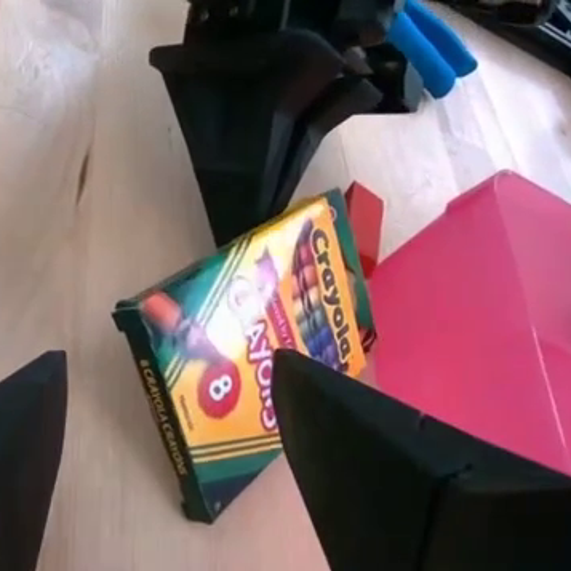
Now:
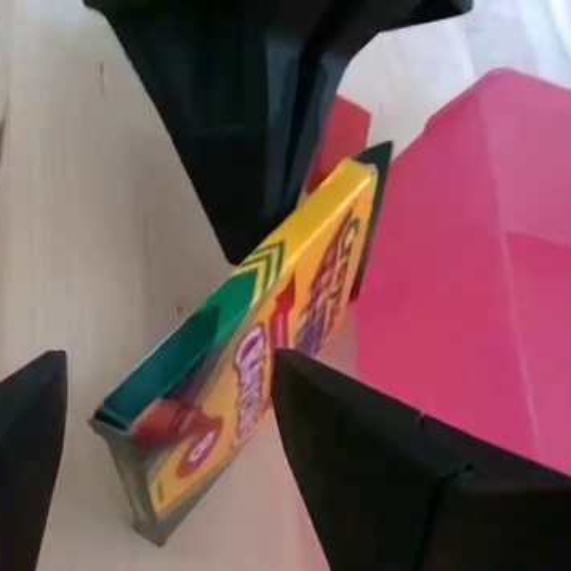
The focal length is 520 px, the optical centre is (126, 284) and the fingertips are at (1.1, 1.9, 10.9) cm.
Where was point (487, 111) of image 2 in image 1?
[502, 204]
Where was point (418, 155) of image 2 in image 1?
[438, 233]
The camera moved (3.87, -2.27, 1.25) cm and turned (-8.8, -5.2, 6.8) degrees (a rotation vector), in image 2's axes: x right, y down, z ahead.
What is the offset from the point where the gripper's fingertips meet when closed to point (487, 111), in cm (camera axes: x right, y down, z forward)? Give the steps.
In image 1: (502, 204)
Lens distortion: small
Without the rotation = (502, 204) rotated by (8.8, 5.2, -6.8) degrees = (580, 57)
Parallax in x = 580 − 487 = 93 px
Pixels from centre = 580 − 126 = 454 px
Depth = (focal length × move right − pixels from centre × move ahead) / parallax = (520 × 3.87 − 454 × 1.25) / 93 = (2012.4 − 567.5) / 93 = 1444.9 / 93 = 15.5 cm
Right of the camera = (x − centre x) × depth / focal length = (487 − 126) × 15.5 / 520 = 10.8 cm
Down from the camera = (y − centre y) × depth / focal length = (111 − 284) × 15.5 / 520 = -5.2 cm
From the fingertips = (right, down, depth) − fingertips = (10.8, -5.2, 15.5) − (1.1, 1.9, 10.9) = (9.7, -7.1, 4.6) cm
Would the fingertips close on that exact spot? no
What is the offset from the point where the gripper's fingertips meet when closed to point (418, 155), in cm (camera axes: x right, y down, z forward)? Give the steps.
In image 1: (438, 233)
Lens distortion: small
Without the rotation = (438, 233) rotated by (8.8, 5.2, -6.8) degrees = (504, 101)
Parallax in x = 504 − 418 = 86 px
Pixels from centre = 504 − 126 = 378 px
Depth = (focal length × move right − pixels from centre × move ahead) / parallax = (520 × 3.87 − 378 × 1.25) / 86 = (2012.4 − 472.5) / 86 = 1539.9 / 86 = 17.9 cm
Right of the camera = (x − centre x) × depth / focal length = (418 − 126) × 17.9 / 520 = 10.1 cm
Down from the camera = (y − centre y) × depth / focal length = (155 − 284) × 17.9 / 520 = -4.4 cm
From the fingertips = (right, down, depth) − fingertips = (10.1, -4.4, 17.9) − (1.1, 1.9, 10.9) = (9.0, -6.3, 7.0) cm
Would the fingertips close on that exact spot? no
